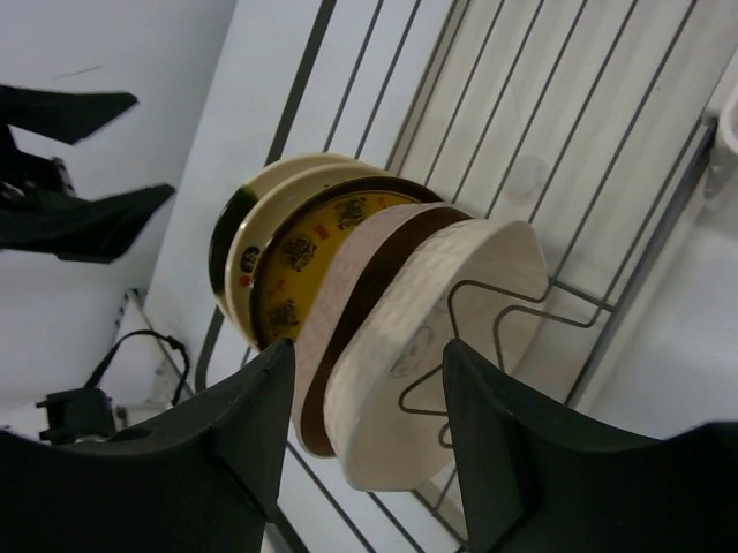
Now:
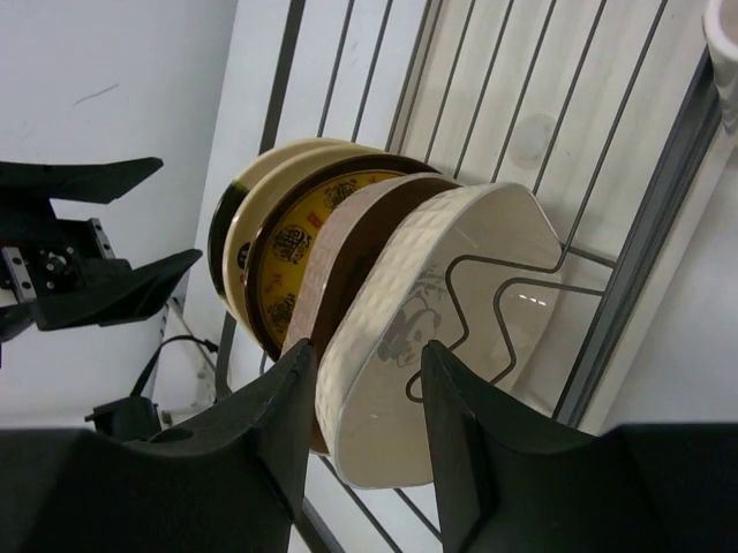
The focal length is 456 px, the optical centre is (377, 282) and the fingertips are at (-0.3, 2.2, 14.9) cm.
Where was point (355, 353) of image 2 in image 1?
[374, 363]
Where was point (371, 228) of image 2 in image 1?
[393, 248]
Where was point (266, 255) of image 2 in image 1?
[273, 260]
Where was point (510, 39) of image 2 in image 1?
[514, 87]
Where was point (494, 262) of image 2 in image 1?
[490, 288]
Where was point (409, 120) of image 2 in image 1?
[411, 145]
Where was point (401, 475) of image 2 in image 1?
[394, 479]
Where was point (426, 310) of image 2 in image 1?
[423, 327]
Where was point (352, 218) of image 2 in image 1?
[377, 236]
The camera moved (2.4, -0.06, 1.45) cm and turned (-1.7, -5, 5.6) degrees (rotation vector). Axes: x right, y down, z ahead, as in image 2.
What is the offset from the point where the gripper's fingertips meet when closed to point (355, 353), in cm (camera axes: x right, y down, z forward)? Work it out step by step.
Same point in image 1: (374, 363)
Lens distortion: small
Without the rotation = (374, 363) rotated by (1.7, 5, -5.6) degrees = (421, 347)
Disparity in x = 421 − 355 = 66 px
Pixels from centre = 421 − 377 = 44 px
Depth = (focal length × move right − pixels from centre × move ahead) / disparity = (456 × 2.4 − 44 × 1.45) / 66 = (1094.4 − 63.8) / 66 = 1030.6 / 66 = 15.6 cm
Right of the camera = (x − centre x) × depth / focal length = (355 − 377) × 15.6 / 456 = -0.8 cm
Down from the camera = (y − centre y) × depth / focal length = (353 − 282) × 15.6 / 456 = 2.4 cm
From the fingertips = (right, down, depth) − fingertips = (-0.8, 2.4, 15.6) − (-0.3, 2.2, 14.9) = (-0.5, 0.2, 0.7) cm
Between the fingers? yes
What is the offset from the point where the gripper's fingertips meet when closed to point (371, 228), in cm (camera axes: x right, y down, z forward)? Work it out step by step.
Same point in image 1: (393, 248)
Lens distortion: small
Without the rotation = (393, 248) rotated by (1.7, 5, -5.6) degrees = (429, 231)
Disparity in x = 429 − 371 = 58 px
Pixels from centre = 429 − 377 = 52 px
Depth = (focal length × move right − pixels from centre × move ahead) / disparity = (456 × 2.4 − 52 × 1.45) / 58 = (1094.4 − 75.4) / 58 = 1019 / 58 = 17.6 cm
Right of the camera = (x − centre x) × depth / focal length = (371 − 377) × 17.6 / 456 = -0.2 cm
Down from the camera = (y − centre y) × depth / focal length = (228 − 282) × 17.6 / 456 = -2.1 cm
From the fingertips = (right, down, depth) − fingertips = (-0.2, -2.1, 17.6) − (-0.3, 2.2, 14.9) = (0.1, -4.3, 2.7) cm
Between the fingers? no
